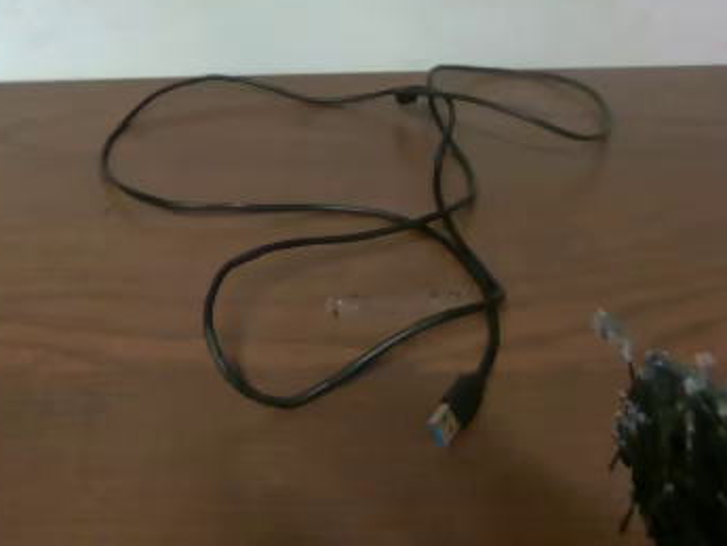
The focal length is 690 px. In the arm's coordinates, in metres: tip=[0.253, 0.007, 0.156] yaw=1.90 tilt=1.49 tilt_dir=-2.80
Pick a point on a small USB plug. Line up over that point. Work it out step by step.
Small USB plug: at (458, 407)
Spot straight below the gripper: below the picture
Gap right in the picture ≈ 0.069 m
Gap up in the picture ≈ 0.141 m
Picture right, in the arm's axes = (cos(yaw), sin(yaw)) = (cos(1.90), sin(1.90)) = (-0.323, 0.946)
Picture up, in the arm's axes = (-sin(yaw), cos(yaw)) = (-0.946, -0.323)
Move = gap right × picture right + gap up × picture up = 0.069 × (-0.323, 0.946) + 0.141 × (-0.946, -0.323) = (-0.156, 0.020) m
Goal = tip + move = (0.253, 0.007) + (-0.156, 0.020) = (0.097, 0.027) m
Distance to move = √((-0.156)² + 0.020²) = 0.157 m
Lined up already (within 0.02 m)? 0.157 ≥ 0.02, so no
